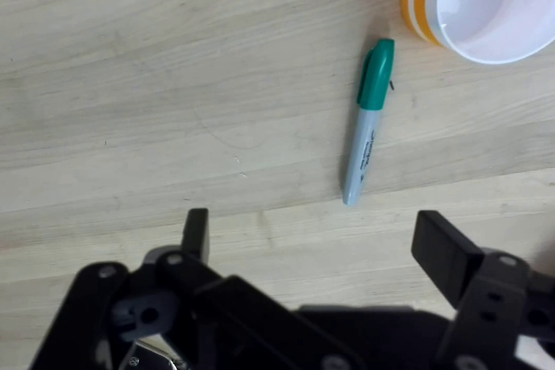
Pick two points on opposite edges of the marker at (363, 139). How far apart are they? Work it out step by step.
Real size ≈ 13.4 cm
Opposite edges: (351, 205), (383, 39)
Size in the image = √((383 - 351)² + (205 - 39)²) = 169 px
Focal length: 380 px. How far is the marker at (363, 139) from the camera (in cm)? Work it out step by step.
Depth = focal length · real size / size in the image = 380 · 13.4 / 169 = 30.1 cm
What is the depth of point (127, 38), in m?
0.304
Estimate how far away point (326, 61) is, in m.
0.297
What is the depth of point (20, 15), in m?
0.305
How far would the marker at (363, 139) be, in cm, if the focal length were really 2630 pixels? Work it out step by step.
Depth = focal length · real size / size in the image = 2630 · 13.4 / 169 = 208.5 cm
